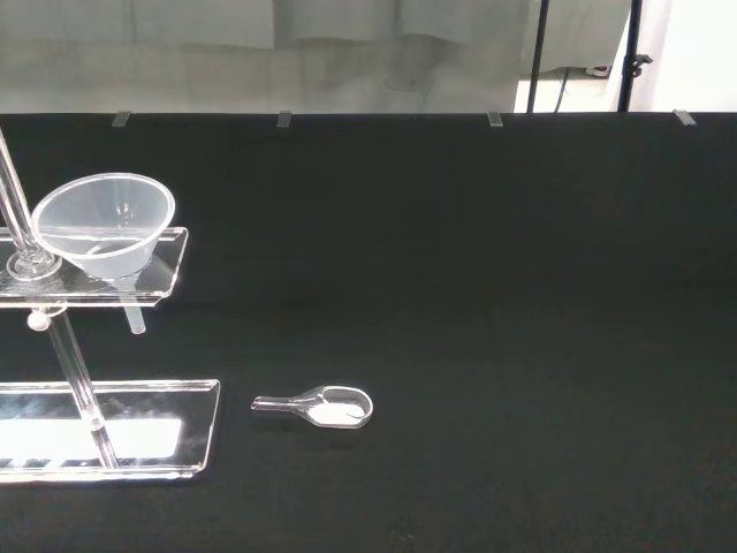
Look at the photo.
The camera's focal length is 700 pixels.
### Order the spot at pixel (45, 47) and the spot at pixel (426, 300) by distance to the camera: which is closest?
spot at pixel (426, 300)

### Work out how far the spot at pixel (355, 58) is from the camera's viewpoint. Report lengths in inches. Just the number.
53.5

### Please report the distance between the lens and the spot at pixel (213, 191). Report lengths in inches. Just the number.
34.8

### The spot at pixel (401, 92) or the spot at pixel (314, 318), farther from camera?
spot at pixel (401, 92)

